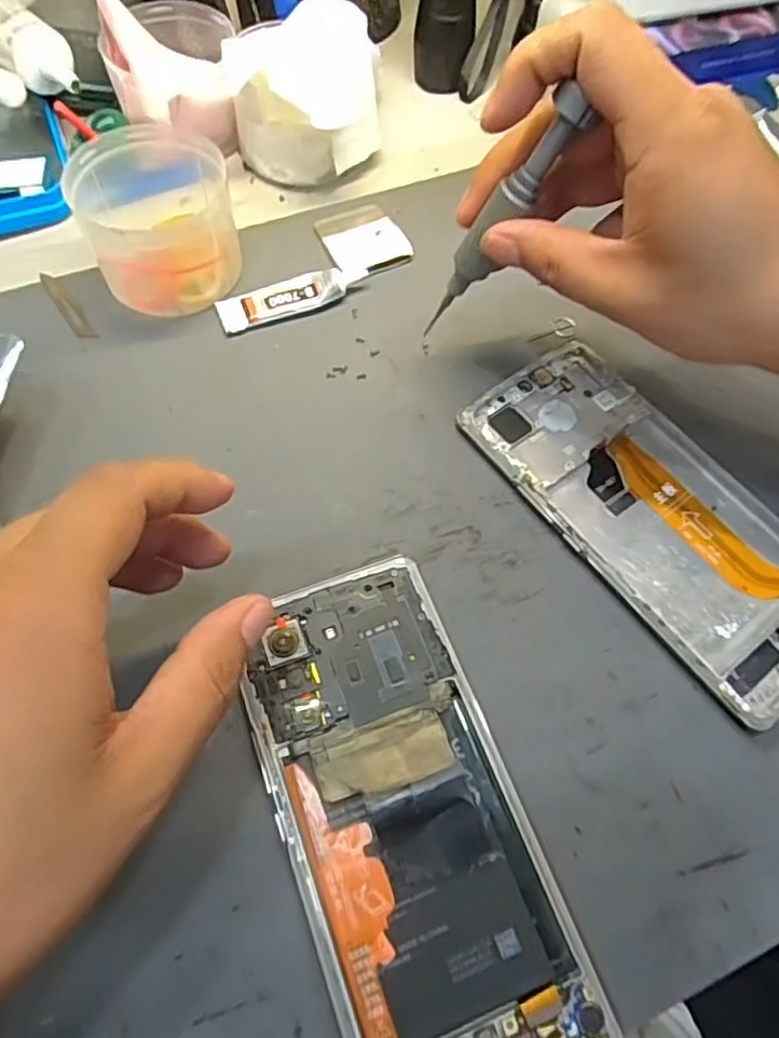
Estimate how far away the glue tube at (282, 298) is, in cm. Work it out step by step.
Opposite edges: (219, 321), (368, 272)
Physical span across the view ≈ 7.1 cm
Span in pixels = √((368 − 219)² + (321 − 272)²) = 157 px
Focal length ≈ 660 px
Depth = focal length × physical span ÷ span in pixels = 660 × 7.1 ÷ 157 = 29.8 cm
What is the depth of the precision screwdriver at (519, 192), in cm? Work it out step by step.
Opposite edges: (584, 94), (423, 335)
Physical span across the view ≈ 10.6 cm
Span in pixels = √((584 − 423)² + (335 − 94)²) = 290 px
Depth = focal length × physical span ÷ span in pixels = 660 × 10.6 ÷ 290 = 24.1 cm
